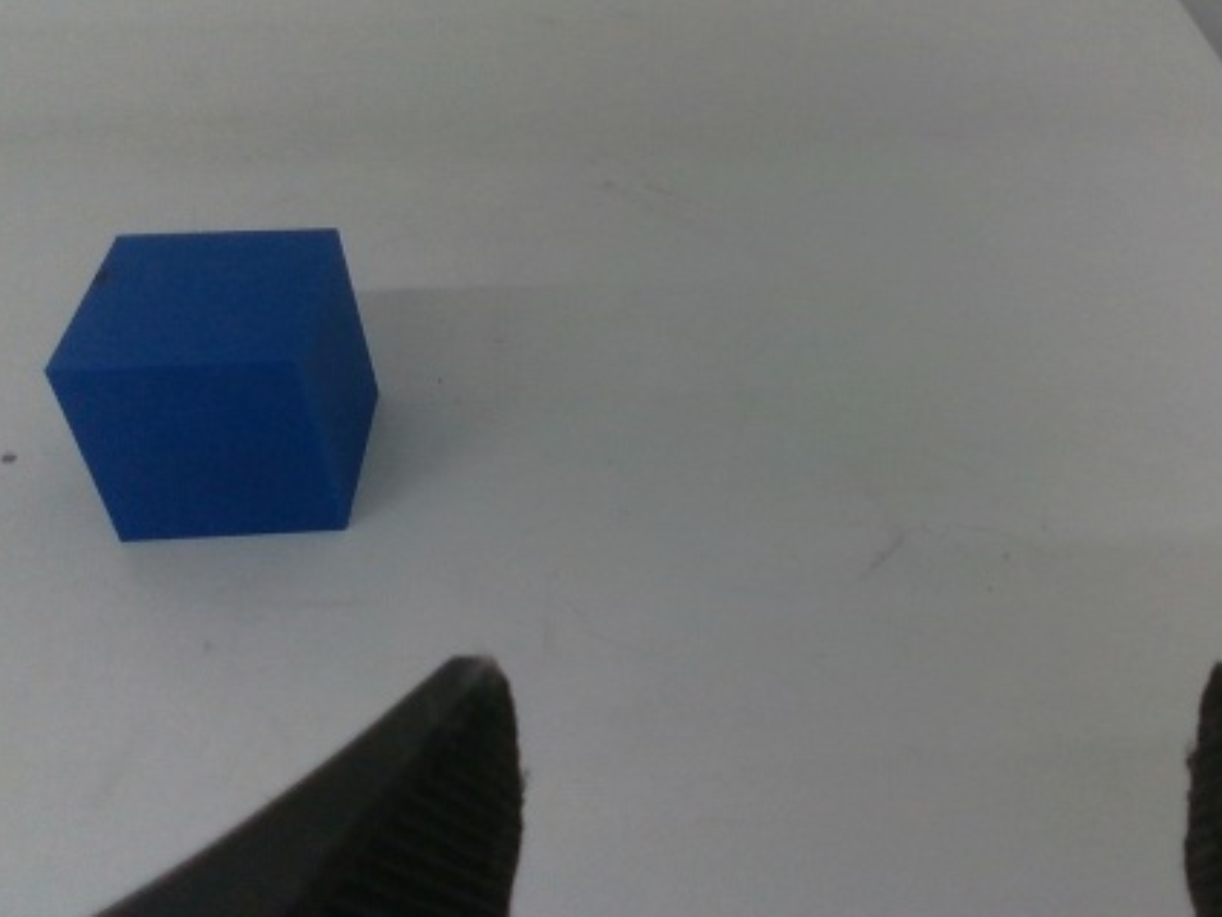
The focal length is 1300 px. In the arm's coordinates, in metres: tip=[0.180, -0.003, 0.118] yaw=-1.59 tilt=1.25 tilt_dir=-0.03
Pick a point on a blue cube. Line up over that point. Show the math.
Blue cube: at (217, 384)
Spot straight below the gripper: below the picture
Error right in the picture ≈ -0.126 m
Error up in the picture ≈ 0.142 m
Picture right, in the arm's axes = (cos(yaw), sin(yaw)) = (cos(-1.59), sin(-1.59)) = (-0.019, -1.000)
Picture up, in the arm's axes = (-sin(yaw), cos(yaw)) = (1.000, -0.019)
Move = error right * picture right + error up * picture up = -0.126 * (-0.019, -1.000) + 0.142 * (1.000, -0.019) = (0.144, 0.123) m
Goal = tip + move = (0.180, -0.003) + (0.144, 0.123) = (0.324, 0.120) m
Distance to move = sqrt(0.144^2 + 0.123^2) = 0.189 m
Lined up to begin with (within 0.02 m)? 0.189 >= 0.02, so no
